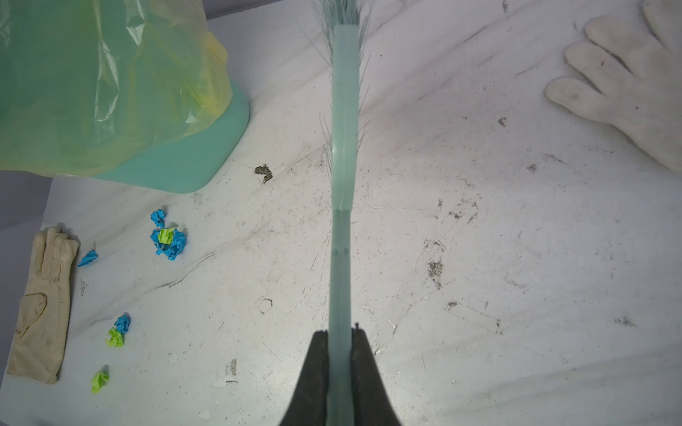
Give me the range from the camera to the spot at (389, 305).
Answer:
26.8 cm
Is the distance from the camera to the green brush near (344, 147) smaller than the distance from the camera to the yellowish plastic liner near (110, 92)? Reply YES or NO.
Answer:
YES
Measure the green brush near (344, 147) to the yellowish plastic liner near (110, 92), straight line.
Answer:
22.8 cm
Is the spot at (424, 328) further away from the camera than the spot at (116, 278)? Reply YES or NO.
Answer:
NO
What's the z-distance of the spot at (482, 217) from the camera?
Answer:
25.4 cm
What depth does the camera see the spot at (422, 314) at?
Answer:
25.6 cm
